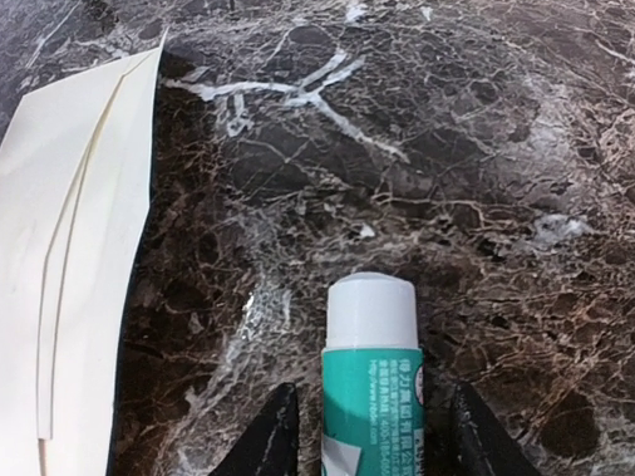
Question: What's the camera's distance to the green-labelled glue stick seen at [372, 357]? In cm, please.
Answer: Estimated at 8.6 cm.

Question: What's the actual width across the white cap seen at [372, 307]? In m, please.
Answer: My estimate is 0.020 m.

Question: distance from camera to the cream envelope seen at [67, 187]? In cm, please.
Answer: The camera is 15.6 cm from the cream envelope seen at [67, 187].

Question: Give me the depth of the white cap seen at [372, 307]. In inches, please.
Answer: Roughly 3.7 in from the viewpoint.

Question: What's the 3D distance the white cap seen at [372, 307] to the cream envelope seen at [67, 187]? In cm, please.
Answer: Estimated: 15.0 cm.

